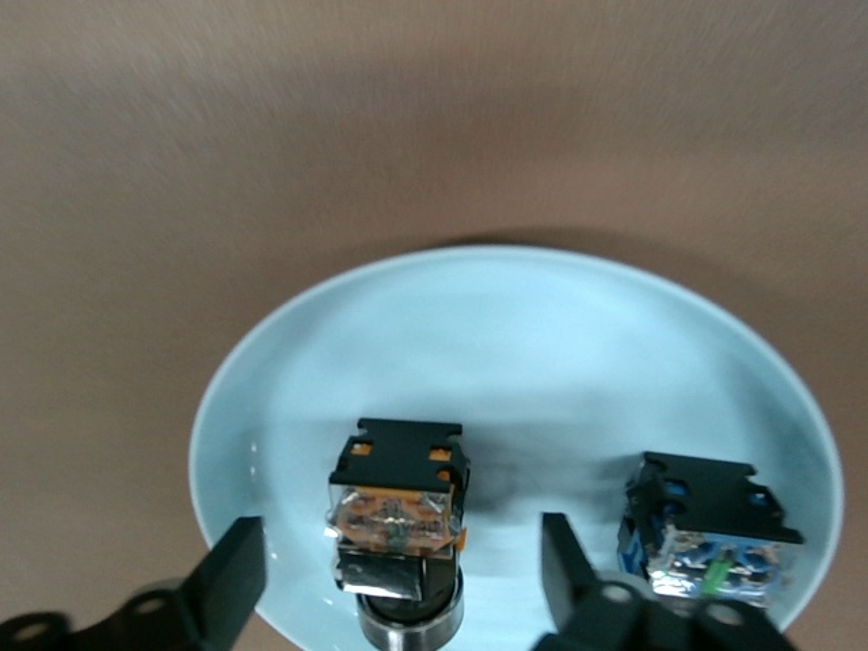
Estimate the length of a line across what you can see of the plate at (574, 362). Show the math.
True span: about 17.0 cm
Edge pixels: (191, 448), (834, 448)
Apparent span = 834 - 191 = 643 px
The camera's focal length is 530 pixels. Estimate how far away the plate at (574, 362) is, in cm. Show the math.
Depth = focal length * true span / apparent span = 530 * 17.0 / 643 = 14.0 cm
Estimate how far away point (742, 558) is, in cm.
13.4
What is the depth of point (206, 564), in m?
0.12
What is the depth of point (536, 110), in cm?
11.8
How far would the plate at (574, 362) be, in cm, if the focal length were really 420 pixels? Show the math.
Depth = focal length * true span / apparent span = 420 * 17.0 / 643 = 11.1 cm
